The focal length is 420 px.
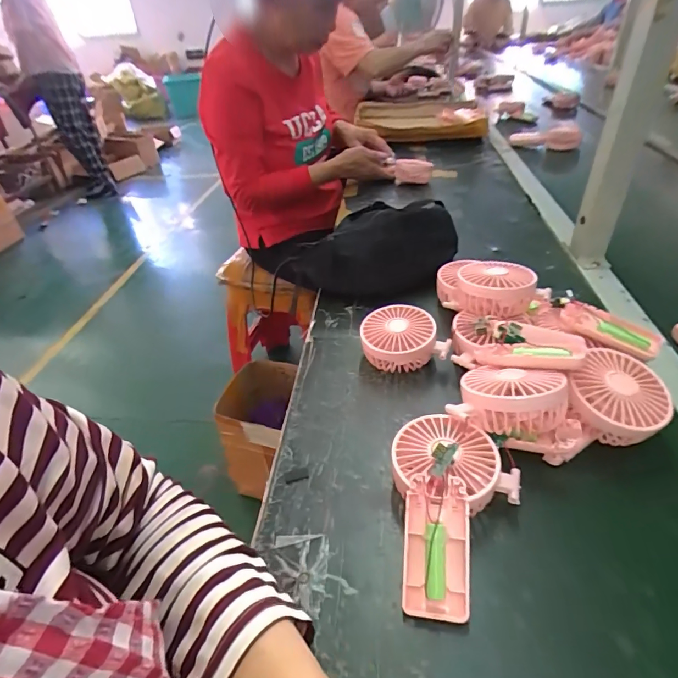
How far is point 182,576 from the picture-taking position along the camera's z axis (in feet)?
0.883

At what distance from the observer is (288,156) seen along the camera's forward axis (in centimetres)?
93.4

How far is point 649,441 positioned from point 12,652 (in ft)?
1.484

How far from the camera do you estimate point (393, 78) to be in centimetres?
172.0

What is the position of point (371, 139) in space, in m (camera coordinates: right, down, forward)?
(0.076, -0.474, 1.002)

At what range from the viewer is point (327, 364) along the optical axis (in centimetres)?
53.2

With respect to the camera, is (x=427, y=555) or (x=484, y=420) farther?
(x=484, y=420)

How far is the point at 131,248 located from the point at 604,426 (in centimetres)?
271.4

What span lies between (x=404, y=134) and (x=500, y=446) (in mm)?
1029

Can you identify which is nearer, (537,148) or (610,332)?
(610,332)

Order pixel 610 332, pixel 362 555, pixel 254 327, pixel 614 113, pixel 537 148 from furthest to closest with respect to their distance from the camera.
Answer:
pixel 254 327 > pixel 537 148 > pixel 614 113 > pixel 610 332 > pixel 362 555

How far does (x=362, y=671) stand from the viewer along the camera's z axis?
279 millimetres

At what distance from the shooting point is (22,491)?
183mm

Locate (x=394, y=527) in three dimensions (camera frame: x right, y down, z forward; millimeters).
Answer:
(47, 161, 361)

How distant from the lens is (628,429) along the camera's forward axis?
360 millimetres

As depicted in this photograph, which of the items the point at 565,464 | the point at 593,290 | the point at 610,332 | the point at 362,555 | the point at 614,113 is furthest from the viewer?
the point at 593,290

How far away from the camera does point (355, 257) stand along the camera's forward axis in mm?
631

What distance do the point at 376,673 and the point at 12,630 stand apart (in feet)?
0.726

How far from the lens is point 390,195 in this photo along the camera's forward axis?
0.936 metres

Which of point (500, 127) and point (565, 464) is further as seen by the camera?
point (500, 127)

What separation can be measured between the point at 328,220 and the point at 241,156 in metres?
0.263

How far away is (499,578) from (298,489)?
18.0cm

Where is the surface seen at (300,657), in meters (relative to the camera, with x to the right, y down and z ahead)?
(-0.021, 0.173, 0.230)
